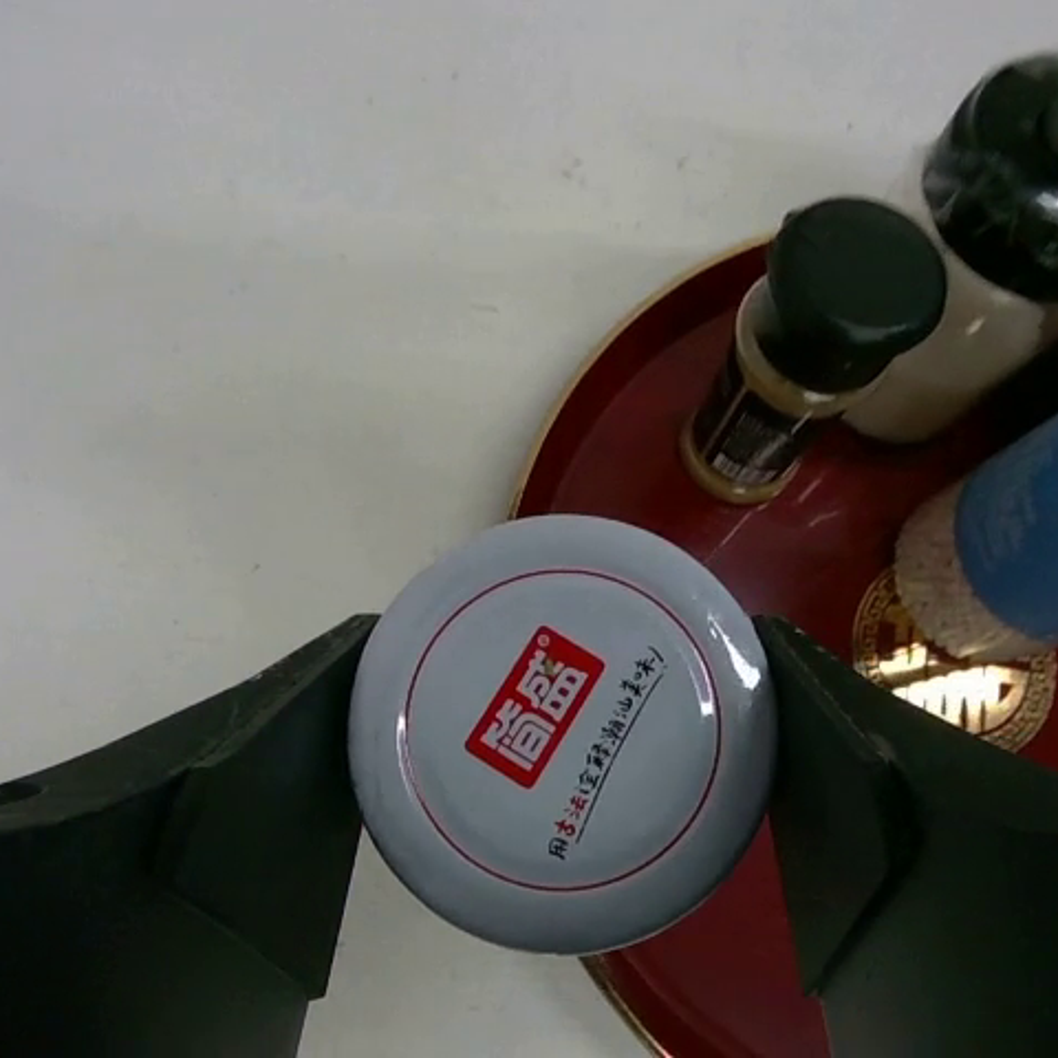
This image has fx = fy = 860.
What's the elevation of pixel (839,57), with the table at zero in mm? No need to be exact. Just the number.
0
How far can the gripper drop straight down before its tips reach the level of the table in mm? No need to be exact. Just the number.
117
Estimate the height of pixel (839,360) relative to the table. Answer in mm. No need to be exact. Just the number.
99
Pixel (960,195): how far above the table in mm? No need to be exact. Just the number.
103
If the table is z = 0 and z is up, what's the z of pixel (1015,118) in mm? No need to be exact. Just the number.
115
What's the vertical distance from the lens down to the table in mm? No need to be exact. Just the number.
265
